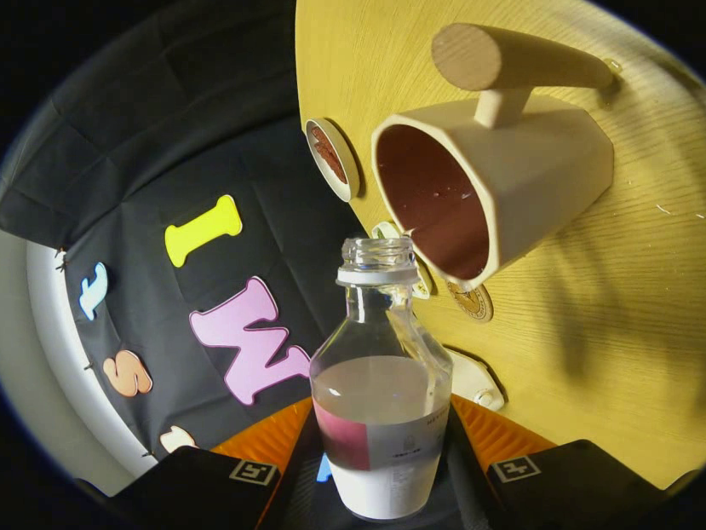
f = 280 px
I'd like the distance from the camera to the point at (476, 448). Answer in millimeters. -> I'd estimate 77 millimeters.
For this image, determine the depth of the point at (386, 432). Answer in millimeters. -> It's 87 millimeters away.
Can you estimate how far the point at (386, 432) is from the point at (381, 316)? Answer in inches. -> Close to 2.1 inches.
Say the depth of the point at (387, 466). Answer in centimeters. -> About 8.9 centimeters.
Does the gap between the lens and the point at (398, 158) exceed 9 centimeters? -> yes
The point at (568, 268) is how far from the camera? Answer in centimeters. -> The camera is 19.9 centimeters from the point at (568, 268).
